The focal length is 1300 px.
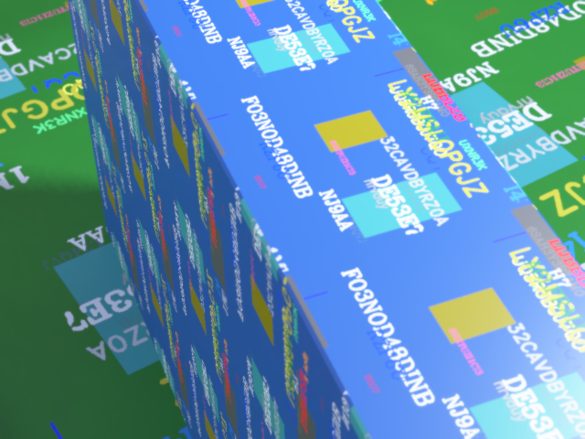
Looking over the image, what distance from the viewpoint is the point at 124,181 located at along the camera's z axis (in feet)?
1.564

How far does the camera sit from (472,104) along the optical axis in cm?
63.4

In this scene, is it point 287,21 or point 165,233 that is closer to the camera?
point 287,21

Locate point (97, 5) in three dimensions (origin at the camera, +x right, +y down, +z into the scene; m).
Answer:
(-0.064, -0.070, 0.425)

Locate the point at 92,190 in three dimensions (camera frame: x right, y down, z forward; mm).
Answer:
(-92, -13, 596)

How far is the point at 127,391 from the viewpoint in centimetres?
51.0

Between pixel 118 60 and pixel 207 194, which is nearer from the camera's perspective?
pixel 207 194

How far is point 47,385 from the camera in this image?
0.514 meters

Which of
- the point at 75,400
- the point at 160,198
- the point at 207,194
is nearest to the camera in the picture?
the point at 207,194

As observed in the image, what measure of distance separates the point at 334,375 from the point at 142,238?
0.734ft

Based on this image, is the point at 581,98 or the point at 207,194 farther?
the point at 581,98

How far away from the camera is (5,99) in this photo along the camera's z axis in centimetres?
64.6

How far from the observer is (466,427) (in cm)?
24.9

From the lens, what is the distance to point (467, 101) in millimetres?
636

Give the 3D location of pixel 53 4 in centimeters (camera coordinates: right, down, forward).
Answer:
(-13.0, -11.7, 70.5)

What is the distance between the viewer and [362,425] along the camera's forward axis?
0.251 metres

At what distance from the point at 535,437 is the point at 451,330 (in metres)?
0.030

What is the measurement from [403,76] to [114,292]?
0.252 m

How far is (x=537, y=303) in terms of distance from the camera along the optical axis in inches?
10.71

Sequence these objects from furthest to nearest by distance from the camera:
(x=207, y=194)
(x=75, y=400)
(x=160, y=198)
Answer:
1. (x=75, y=400)
2. (x=160, y=198)
3. (x=207, y=194)

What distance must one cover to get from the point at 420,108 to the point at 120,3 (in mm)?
109

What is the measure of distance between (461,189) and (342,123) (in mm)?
36

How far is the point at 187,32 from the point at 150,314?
0.189 meters
